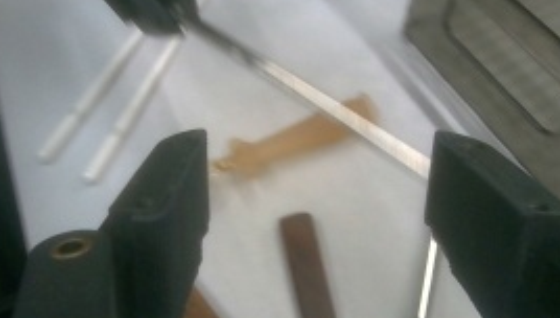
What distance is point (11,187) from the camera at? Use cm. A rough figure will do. 30 cm.
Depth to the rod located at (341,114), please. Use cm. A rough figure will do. 25 cm.
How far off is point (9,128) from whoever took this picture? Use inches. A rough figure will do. 10 in.
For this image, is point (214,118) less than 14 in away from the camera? Yes.
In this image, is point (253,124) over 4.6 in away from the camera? Yes.
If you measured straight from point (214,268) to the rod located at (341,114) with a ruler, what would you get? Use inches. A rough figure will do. 4 in.
